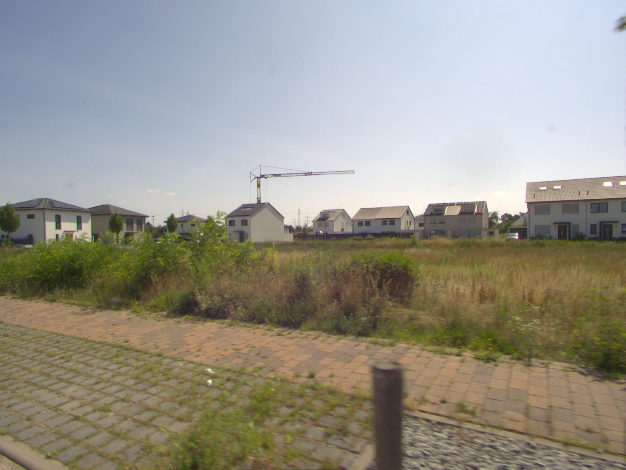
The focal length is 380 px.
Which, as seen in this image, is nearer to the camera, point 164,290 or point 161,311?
point 161,311

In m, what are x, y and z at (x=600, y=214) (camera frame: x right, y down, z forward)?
(39.76, -2.73, 53.81)

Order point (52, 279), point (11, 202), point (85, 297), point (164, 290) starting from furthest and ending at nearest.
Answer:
point (11, 202) > point (52, 279) > point (85, 297) > point (164, 290)

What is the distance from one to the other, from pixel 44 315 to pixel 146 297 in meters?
1.80

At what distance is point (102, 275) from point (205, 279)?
14.5 feet

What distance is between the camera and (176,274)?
28.5 feet

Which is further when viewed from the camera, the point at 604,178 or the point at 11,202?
the point at 604,178

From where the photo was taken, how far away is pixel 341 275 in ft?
22.9

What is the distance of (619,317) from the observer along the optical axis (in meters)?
4.92

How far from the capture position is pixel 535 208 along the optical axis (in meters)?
57.7

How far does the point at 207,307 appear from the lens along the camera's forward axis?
6638 millimetres

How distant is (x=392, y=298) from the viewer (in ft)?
21.5

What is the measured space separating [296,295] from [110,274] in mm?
5504

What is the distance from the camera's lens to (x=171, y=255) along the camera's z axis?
893 cm

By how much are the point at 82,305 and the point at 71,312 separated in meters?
0.61

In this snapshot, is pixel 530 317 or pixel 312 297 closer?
pixel 530 317

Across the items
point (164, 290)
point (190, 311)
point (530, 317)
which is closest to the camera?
point (530, 317)

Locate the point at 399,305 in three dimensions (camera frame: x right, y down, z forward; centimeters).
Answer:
(143, 112, 634)

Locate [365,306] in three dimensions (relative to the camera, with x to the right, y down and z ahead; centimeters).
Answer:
(85, 113, 631)

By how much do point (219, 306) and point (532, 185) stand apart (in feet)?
221

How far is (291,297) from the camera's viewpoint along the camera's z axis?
6.67m

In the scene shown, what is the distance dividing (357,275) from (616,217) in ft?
203

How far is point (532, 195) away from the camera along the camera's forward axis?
59.2 m
